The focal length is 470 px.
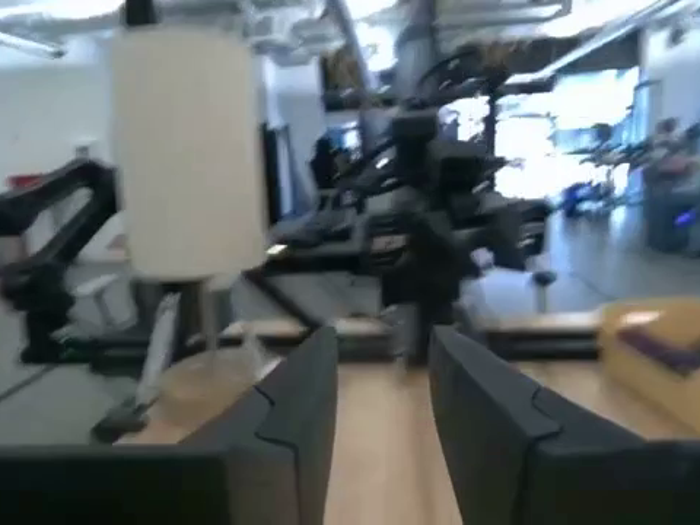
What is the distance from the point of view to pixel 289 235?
120.3 cm

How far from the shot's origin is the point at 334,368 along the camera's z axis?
0.086 meters

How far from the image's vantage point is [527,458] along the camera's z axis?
64mm

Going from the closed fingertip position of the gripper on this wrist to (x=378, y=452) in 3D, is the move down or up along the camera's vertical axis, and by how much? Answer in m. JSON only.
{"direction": "down", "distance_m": 0.167}

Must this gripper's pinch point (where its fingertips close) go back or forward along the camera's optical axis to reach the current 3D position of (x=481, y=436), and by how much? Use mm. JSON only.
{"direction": "back", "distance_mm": 32}

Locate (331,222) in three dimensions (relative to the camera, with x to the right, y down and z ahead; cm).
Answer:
(-5.3, -11.4, 135.1)

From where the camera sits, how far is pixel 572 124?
4.843 meters

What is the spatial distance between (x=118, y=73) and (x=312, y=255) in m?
0.718

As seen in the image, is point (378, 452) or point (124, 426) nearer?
point (378, 452)

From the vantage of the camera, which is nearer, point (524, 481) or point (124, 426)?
point (524, 481)

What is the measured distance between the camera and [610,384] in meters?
0.561

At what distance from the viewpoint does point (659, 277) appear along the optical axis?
3.743 metres

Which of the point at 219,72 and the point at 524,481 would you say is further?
the point at 219,72

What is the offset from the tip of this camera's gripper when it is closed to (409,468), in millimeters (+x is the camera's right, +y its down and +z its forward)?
(46, 171, 328)

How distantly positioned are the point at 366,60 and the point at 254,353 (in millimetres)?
4292

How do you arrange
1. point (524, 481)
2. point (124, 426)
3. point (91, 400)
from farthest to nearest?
point (91, 400)
point (124, 426)
point (524, 481)

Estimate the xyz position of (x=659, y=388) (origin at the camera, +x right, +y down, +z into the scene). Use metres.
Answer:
(0.319, 0.130, 0.490)

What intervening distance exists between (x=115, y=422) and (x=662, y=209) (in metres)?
4.997

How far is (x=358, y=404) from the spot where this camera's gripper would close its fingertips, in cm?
47.0

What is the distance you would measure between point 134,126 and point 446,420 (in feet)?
1.506

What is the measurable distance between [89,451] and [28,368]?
32.95 inches

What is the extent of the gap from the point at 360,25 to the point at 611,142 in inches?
108.86

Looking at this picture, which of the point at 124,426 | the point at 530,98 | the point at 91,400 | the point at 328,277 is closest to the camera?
the point at 124,426

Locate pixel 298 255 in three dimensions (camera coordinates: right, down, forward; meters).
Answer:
(-0.124, -0.015, 1.131)

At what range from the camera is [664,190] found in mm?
4378

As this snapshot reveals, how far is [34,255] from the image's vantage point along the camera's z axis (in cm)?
69.5

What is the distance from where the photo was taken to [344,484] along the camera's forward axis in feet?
1.376
